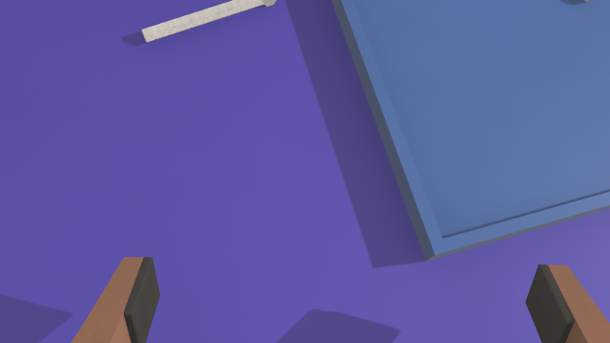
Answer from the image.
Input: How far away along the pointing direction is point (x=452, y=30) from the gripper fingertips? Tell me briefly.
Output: About 0.096 m, forward only.
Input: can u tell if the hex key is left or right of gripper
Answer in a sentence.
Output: Pretty sure it's left.
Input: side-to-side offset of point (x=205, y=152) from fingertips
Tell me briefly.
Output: Best guess: 0.046 m left.
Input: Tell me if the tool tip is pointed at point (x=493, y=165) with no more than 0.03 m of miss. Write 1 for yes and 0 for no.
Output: 0
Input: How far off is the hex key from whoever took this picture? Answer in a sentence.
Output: The depth is 0.203 m.
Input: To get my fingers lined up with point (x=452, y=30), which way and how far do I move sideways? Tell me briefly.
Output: Estimate: 0.044 m right.
